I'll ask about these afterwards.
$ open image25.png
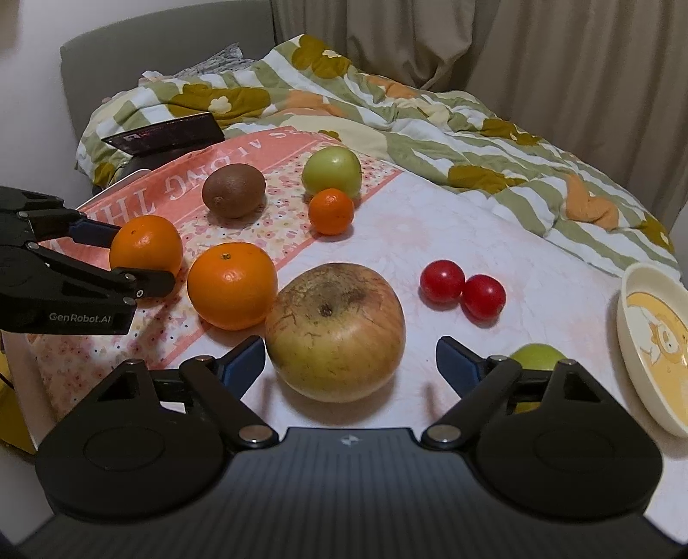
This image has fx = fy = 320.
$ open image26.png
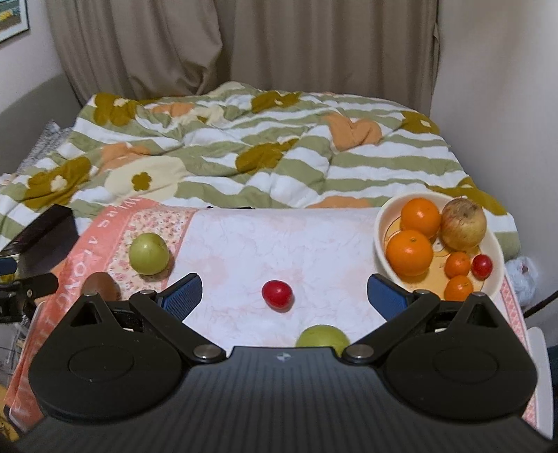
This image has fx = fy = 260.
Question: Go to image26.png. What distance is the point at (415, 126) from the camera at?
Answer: 0.917 m or so.

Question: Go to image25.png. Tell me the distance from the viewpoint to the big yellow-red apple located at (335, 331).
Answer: Maybe 0.135 m.

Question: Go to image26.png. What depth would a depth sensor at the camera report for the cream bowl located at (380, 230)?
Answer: Approximately 0.311 m.

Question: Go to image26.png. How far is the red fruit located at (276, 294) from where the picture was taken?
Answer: Somewhere near 0.261 m.

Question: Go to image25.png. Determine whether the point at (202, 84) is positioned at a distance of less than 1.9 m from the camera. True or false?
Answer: True

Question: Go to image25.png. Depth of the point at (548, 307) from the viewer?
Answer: The camera is 0.226 m from the point at (548, 307).

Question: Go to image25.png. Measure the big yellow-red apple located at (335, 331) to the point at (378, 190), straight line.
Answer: Roughly 0.210 m.

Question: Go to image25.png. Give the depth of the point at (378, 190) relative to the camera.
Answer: Somewhere near 0.315 m.

